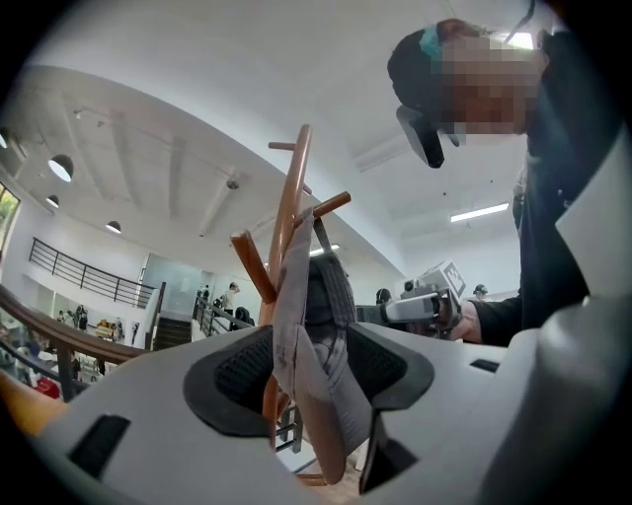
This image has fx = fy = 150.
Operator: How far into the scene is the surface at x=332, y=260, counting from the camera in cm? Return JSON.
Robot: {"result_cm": 13.7}
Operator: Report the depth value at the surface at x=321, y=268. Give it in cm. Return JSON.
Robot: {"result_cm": 13.5}
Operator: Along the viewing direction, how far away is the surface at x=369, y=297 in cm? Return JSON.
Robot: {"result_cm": 391.9}
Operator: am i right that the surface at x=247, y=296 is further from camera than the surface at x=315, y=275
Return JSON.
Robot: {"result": true}
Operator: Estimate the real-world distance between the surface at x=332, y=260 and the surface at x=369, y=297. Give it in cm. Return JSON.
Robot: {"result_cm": 425.3}
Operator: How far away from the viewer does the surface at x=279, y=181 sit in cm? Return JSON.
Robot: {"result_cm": 101.6}
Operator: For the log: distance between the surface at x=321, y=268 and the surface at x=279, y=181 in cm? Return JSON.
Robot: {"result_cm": 106.3}
